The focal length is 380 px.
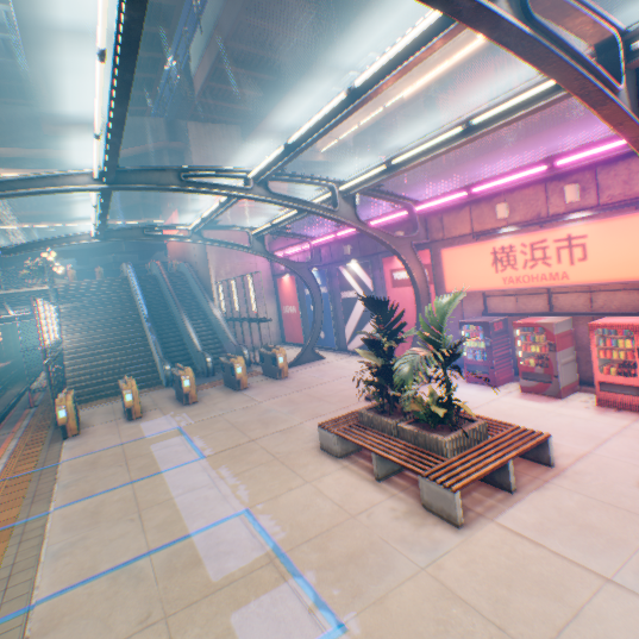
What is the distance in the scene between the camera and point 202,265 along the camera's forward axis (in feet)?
83.4

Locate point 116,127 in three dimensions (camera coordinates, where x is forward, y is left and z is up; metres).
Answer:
(5.70, 3.16, 2.98)

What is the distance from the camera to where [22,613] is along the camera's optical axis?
532 centimetres

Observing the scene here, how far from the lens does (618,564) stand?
16.0 ft

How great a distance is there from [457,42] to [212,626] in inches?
860

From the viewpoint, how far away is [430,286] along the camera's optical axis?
14.4 m

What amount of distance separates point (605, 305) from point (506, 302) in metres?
2.65

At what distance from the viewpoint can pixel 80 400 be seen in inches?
674

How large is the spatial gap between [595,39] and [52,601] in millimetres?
11020

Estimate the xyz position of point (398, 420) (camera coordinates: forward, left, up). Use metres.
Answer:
(7.99, -1.61, -2.06)

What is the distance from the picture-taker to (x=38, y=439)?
12.9 m

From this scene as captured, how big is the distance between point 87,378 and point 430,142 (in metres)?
18.1

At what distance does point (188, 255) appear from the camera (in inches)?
1113

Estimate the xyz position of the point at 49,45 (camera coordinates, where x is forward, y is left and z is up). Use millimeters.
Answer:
(13257, 9891, 10028)

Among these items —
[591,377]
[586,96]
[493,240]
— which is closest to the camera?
[586,96]

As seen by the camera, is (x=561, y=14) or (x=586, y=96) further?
(x=586, y=96)

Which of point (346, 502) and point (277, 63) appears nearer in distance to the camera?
point (346, 502)

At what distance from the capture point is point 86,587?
222 inches

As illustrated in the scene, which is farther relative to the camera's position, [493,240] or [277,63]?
[277,63]

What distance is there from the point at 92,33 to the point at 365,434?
18.9 m

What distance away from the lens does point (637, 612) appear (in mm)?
4249

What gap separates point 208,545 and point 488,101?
38318 millimetres

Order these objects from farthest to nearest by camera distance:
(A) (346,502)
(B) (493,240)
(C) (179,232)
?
(C) (179,232) → (B) (493,240) → (A) (346,502)
